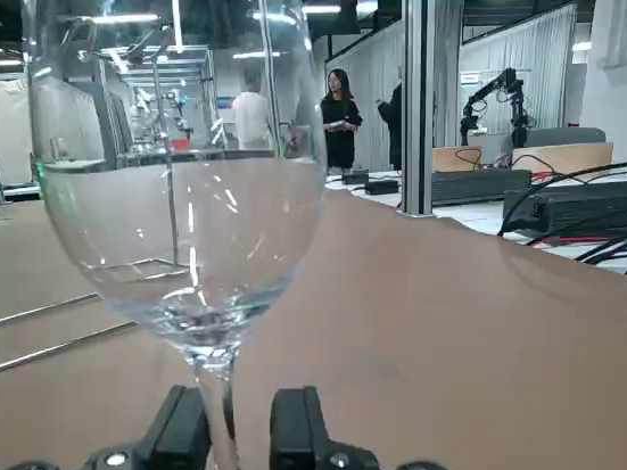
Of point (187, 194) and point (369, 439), point (187, 194) is higher.
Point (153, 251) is 5.0in above the tabletop.
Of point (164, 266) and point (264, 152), point (264, 152) is higher.
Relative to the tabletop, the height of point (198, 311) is 4.4in.
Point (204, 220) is 5.3in above the tabletop.
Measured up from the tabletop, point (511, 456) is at 0.0in.
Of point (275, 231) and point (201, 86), point (201, 86) is higher.
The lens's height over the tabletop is 5.9in.
